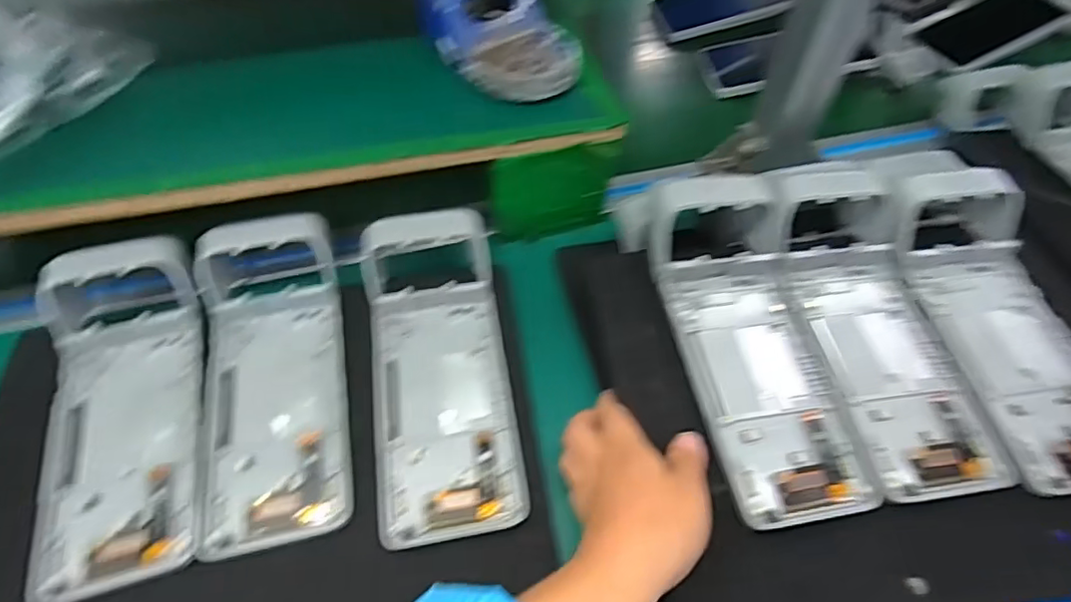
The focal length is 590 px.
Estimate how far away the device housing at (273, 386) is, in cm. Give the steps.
Edge pixels: (269, 217), (277, 546)
True span ≈ 20.9 cm
Apparent span = √((277 - 269)² + (546 - 217)²) = 329 px
Distance from the camera = focal length · true span / apparent span = 590 · 20.9 / 329 = 37.5 cm
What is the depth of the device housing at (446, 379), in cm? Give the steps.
Edge pixels: (407, 214), (457, 539)
True span ≈ 21.4 cm
Apparent span = √((457 - 407)² + (539 - 214)²) = 329 px
Distance from the camera = focal length · true span / apparent span = 590 · 21.4 / 329 = 38.4 cm
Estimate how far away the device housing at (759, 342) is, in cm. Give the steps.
Edge pixels: (690, 179), (814, 521)
True span ≈ 23.1 cm
Apparent span = √((814 - 690)² + (521 - 179)²) = 364 px
Distance from the camera = focal length · true span / apparent span = 590 · 23.1 / 364 = 37.4 cm
